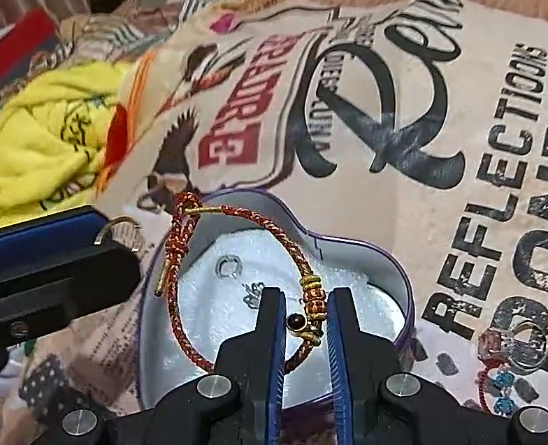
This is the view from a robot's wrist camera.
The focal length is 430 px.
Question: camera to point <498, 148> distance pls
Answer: About 19.3cm

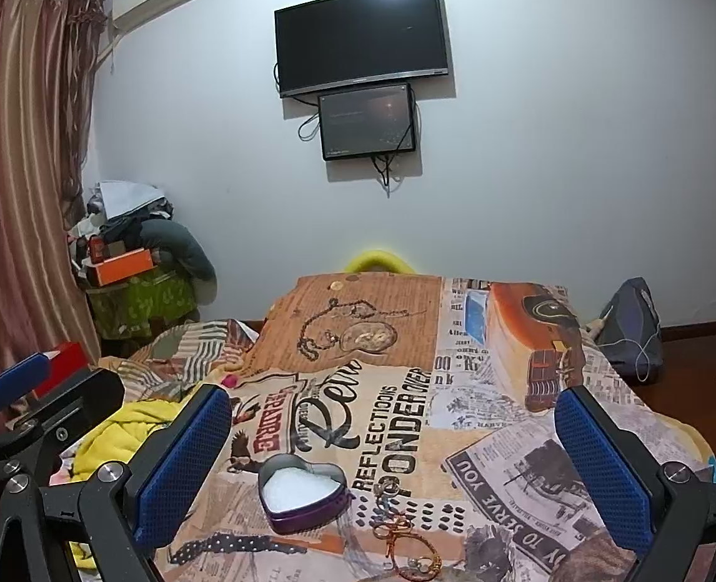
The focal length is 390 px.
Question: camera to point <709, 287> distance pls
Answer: About 137.1cm

